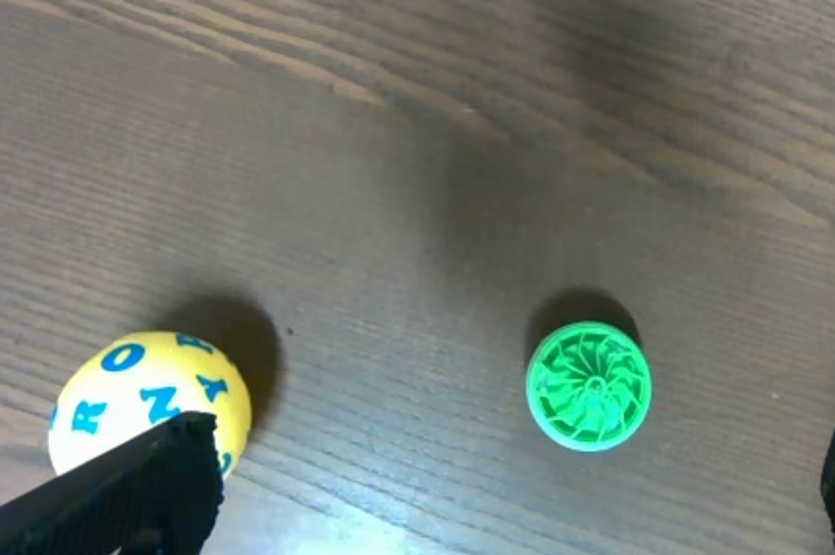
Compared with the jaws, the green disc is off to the right.
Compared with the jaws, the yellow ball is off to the left.
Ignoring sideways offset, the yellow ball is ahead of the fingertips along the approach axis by 10.3 centimetres.
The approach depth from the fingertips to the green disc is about 13.3 centimetres.
